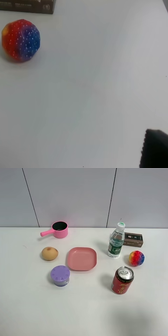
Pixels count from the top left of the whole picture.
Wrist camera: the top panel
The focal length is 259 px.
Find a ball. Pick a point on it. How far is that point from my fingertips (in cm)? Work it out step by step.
Where the fingertips would meet: at (57, 150), depth: about 12.0 cm
Ball: at (20, 40), depth: about 42.1 cm
Ahead = object depth - fingertip depth = 42.1 - 12.0 = 30.1 cm
Right of the fingertips: about -4.7 cm
Down from the fingertips: about -10.2 cm
Total distance = sqrt(ahead^2 + right^2 + down^2) = sqrt(30.1^2 + (-4.7)^2 + (-10.2)^2) = 32.1 cm
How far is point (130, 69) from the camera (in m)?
0.451
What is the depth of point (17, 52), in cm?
43.1
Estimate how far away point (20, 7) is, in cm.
53.7
